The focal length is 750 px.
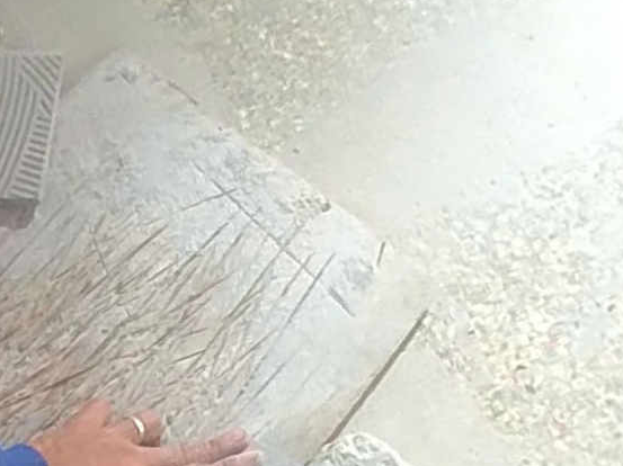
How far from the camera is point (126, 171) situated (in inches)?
22.83

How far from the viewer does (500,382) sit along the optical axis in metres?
0.596

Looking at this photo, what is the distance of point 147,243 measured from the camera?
1.847 feet

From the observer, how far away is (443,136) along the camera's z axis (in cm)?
65.7

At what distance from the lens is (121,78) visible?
61.3 cm

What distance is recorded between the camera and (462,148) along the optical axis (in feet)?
2.150

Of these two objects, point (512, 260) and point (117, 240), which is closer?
point (117, 240)

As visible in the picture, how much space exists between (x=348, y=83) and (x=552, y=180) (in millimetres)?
188

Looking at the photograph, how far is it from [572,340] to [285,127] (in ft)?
0.933

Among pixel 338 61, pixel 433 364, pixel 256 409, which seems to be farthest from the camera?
pixel 338 61

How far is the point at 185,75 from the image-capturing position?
0.644 metres

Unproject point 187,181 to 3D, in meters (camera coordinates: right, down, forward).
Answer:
(-0.098, -0.040, 0.585)

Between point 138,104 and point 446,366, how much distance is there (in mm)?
321

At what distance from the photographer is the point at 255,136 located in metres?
0.639

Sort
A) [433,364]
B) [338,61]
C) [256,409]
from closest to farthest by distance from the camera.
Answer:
[256,409] < [433,364] < [338,61]

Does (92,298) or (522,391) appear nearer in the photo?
(92,298)

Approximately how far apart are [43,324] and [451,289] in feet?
1.044

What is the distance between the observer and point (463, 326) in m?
0.607

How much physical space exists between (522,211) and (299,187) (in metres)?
0.188

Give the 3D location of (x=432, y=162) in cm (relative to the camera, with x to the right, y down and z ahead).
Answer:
(9.8, -5.8, 64.7)

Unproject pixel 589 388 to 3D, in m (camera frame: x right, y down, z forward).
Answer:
(0.209, 0.119, 0.605)

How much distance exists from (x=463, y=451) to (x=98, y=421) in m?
0.270

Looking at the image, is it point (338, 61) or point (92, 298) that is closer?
point (92, 298)
